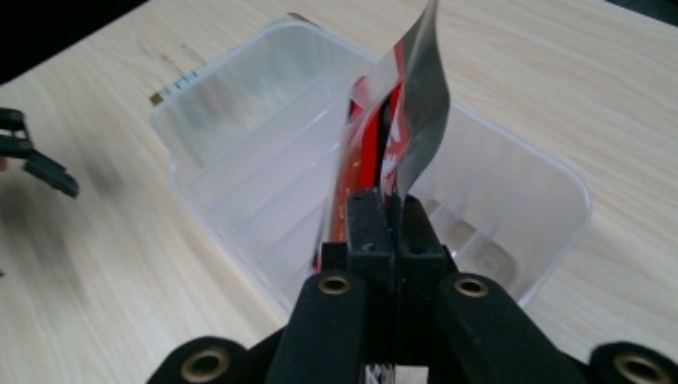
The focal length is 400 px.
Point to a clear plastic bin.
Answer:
(254, 174)

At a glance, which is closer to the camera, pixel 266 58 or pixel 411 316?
pixel 411 316

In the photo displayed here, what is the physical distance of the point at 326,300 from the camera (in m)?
0.07

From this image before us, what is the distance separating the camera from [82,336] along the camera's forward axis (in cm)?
28.3

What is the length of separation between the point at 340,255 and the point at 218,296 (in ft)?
0.72

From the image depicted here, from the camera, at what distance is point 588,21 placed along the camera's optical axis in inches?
14.37

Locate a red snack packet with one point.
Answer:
(405, 119)

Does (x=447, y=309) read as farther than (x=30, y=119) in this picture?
No

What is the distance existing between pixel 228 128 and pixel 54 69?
0.986ft

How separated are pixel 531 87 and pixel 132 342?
1.196 feet

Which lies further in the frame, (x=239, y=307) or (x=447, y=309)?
(x=239, y=307)

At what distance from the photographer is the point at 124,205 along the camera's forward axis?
0.34m

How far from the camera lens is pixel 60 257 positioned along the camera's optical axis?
321 millimetres

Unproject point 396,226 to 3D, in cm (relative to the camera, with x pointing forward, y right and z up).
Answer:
(8.5, 1.2, -0.7)

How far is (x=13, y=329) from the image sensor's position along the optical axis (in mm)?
294

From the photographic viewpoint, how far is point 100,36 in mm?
475

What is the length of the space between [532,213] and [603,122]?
0.474ft

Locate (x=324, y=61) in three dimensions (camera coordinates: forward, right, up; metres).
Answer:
(0.286, -0.010, 0.093)

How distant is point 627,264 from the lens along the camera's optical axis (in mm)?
252
